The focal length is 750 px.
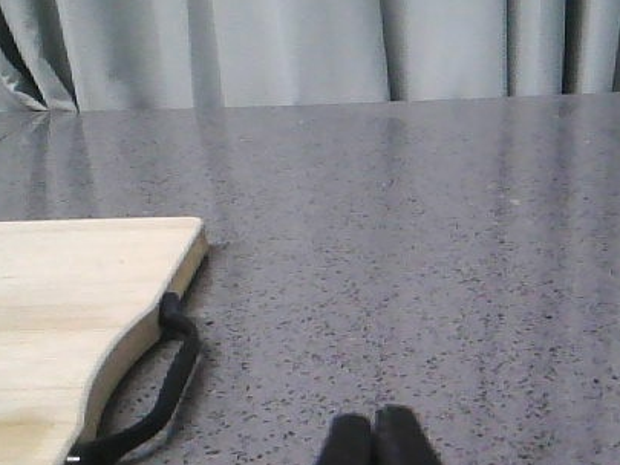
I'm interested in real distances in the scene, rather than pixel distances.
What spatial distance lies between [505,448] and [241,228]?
23.6cm

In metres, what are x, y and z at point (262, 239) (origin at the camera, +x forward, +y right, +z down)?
(0.421, -0.026, 0.004)

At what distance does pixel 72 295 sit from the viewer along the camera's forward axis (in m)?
0.330

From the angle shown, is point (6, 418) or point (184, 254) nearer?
point (6, 418)

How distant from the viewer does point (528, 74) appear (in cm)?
69.3

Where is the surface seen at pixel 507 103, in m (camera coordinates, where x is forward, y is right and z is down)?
(0.675, 0.180, -0.118)

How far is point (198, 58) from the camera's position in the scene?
73.3 cm

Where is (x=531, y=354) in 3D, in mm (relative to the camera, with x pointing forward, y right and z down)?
(289, 88, 48)

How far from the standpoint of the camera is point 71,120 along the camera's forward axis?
70.2 centimetres

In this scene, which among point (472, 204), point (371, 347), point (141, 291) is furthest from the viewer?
point (472, 204)

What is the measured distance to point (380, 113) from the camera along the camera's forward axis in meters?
0.666

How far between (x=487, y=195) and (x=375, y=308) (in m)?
0.161

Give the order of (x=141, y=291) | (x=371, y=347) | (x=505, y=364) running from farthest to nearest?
(x=141, y=291) → (x=371, y=347) → (x=505, y=364)

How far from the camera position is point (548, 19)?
0.674 meters

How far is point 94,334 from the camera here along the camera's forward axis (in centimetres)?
29.7

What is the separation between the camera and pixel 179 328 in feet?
1.032

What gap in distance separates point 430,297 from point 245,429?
118 millimetres

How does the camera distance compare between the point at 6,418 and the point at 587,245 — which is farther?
the point at 587,245

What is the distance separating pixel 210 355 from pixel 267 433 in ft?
0.197

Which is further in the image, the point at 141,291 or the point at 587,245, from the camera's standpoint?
the point at 587,245

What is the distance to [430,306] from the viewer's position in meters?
0.333

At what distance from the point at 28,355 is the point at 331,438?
213mm

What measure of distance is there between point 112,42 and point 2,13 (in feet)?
0.305
